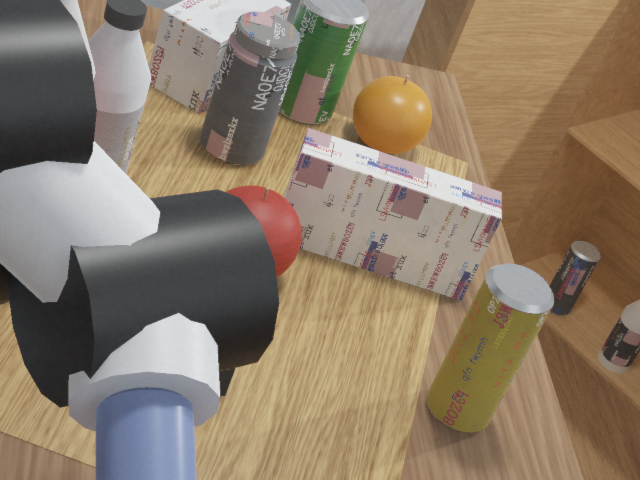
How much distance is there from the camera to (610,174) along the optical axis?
2.390 meters

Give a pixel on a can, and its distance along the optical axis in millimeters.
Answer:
(489, 347), 963 millimeters

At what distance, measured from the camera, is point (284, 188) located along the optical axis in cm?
120.1

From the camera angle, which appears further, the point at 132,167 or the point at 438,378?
the point at 132,167

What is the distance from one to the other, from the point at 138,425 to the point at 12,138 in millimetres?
159

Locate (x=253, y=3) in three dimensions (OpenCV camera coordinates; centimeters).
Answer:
(-6.4, -22.9, 128.4)

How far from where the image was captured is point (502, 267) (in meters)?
0.968

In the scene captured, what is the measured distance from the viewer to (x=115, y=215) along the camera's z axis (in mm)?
696

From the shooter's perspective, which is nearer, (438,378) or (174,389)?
(174,389)

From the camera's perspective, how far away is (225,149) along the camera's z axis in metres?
1.189

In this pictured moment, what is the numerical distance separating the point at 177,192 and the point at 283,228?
0.146 meters

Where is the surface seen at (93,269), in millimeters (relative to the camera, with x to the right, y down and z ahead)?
(-117, 15, 683)

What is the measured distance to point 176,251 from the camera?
713 millimetres

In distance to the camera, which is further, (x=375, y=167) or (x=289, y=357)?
(x=375, y=167)

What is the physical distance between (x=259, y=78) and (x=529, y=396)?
353 millimetres

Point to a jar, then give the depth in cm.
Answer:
(250, 88), 115.0 cm

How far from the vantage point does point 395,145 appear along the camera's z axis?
4.158ft

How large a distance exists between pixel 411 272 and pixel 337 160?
12.3 cm

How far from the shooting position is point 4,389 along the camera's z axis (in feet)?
2.991
